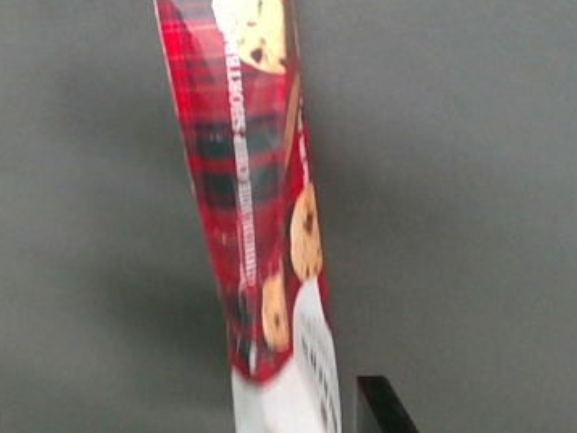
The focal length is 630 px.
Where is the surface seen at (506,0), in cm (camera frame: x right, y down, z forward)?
(9.3, -9.3, 27.4)

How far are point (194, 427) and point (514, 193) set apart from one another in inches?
8.30

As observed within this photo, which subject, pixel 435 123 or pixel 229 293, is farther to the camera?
pixel 435 123

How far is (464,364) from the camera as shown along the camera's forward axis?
34.5cm

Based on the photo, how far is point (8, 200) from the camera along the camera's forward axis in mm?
297

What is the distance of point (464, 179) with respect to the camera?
1.001 ft

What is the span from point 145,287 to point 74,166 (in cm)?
7.3

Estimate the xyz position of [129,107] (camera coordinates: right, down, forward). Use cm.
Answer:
(-7.4, -5.1, 28.3)

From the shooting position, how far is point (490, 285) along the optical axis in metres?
0.328

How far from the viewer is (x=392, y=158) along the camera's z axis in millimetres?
299

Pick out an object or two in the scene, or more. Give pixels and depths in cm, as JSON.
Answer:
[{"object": "box", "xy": [250, 187], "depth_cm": 21.3}]

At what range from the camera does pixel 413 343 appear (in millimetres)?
339

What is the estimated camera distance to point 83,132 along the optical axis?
286mm

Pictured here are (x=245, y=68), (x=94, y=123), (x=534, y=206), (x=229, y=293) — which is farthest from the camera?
(x=534, y=206)

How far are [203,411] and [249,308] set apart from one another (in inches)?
5.87

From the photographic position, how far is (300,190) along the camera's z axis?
292mm

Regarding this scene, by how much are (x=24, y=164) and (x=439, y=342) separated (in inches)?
9.01

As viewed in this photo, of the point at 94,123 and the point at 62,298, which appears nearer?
the point at 94,123
